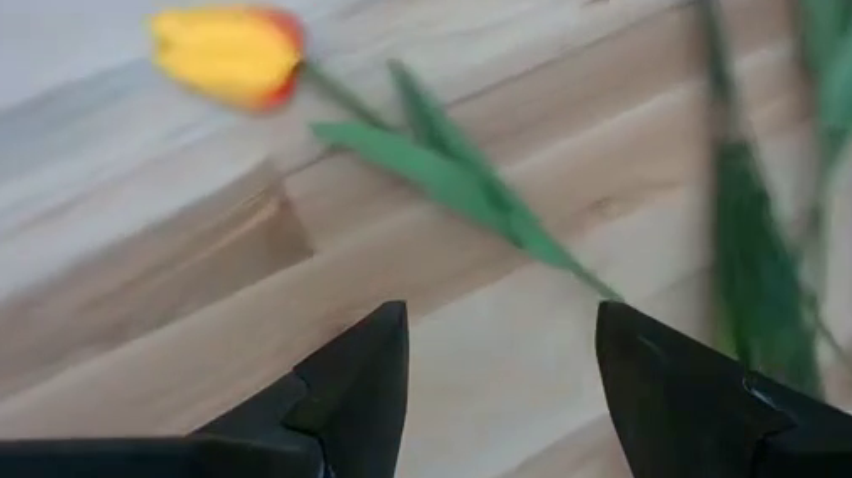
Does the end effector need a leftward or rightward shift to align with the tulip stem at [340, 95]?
left
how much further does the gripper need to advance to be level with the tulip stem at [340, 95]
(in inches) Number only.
4.6
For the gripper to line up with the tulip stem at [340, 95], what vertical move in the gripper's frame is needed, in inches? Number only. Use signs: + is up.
1.3
